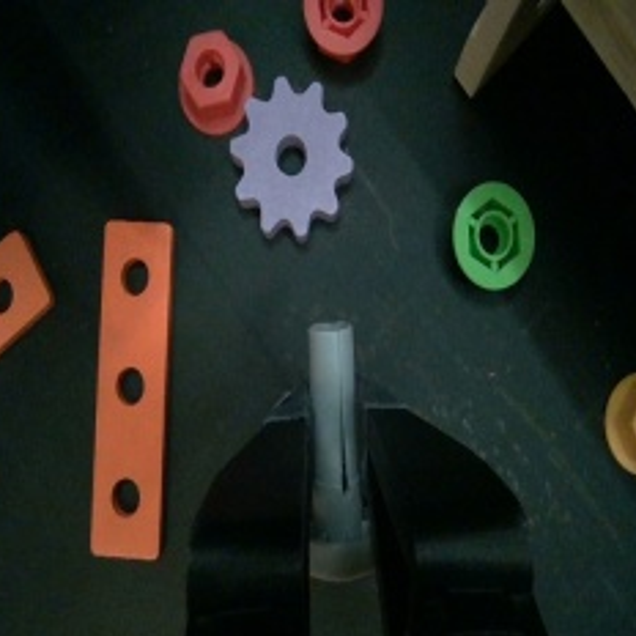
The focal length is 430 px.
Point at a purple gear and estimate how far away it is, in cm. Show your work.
Location: (280, 121)
Edges: (241, 165), (344, 152)
Apparent span = √((344 − 241)² + (165 − 152)²) = 104 px
Real span ≈ 4.5 cm
Depth = focal length × real span ÷ apparent span = 430 × 4.5 ÷ 104 = 18.6 cm
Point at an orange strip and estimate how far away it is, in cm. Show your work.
Location: (130, 439)
Edges: (100, 388), (166, 391)
Apparent span = √((166 − 100)² + (391 − 388)²) = 66 px
Real span ≈ 3.0 cm
Depth = focal length × real span ÷ apparent span = 430 × 3.0 ÷ 66 = 19.5 cm
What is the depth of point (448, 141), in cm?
19.3
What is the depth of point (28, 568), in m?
0.192
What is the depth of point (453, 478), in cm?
8.3
